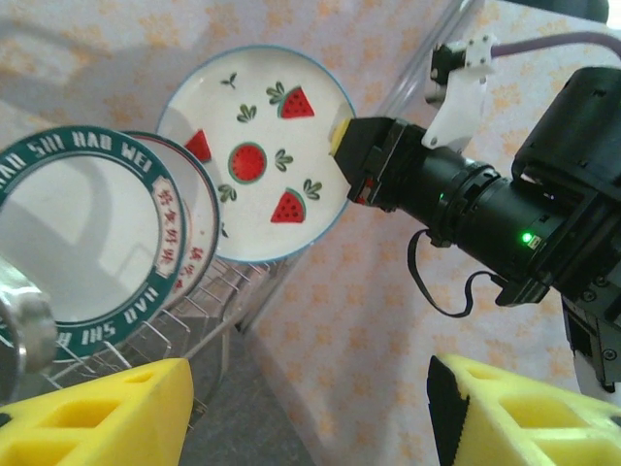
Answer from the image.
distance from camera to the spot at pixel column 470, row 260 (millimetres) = 698
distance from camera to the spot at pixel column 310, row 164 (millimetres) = 357
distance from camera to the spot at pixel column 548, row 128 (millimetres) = 218
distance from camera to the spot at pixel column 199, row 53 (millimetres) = 571
